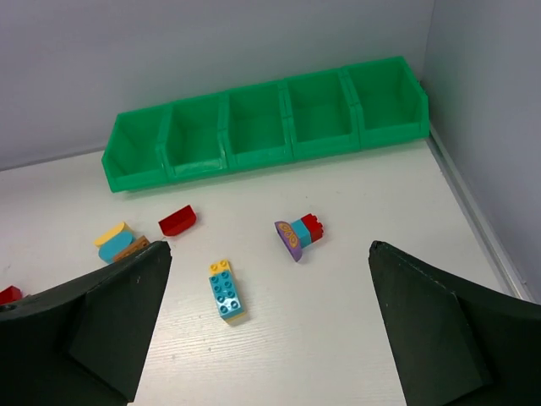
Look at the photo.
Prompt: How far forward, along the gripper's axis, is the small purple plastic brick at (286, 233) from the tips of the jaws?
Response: 21.6 cm

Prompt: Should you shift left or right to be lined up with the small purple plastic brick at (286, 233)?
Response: right

